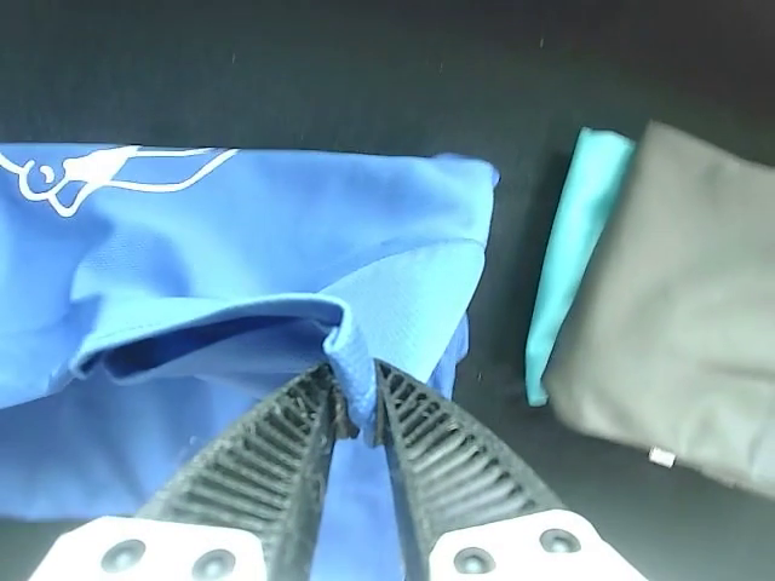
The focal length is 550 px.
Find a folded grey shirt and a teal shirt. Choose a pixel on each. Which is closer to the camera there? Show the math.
Folded grey shirt: at (678, 340), depth ~ 24.3 cm
Teal shirt: at (575, 242), depth ~ 28.5 cm
Compare the depths: 24.3 < 28.5
Closer: folded grey shirt
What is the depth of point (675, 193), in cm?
26.3
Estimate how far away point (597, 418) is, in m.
0.240
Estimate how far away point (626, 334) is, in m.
0.246
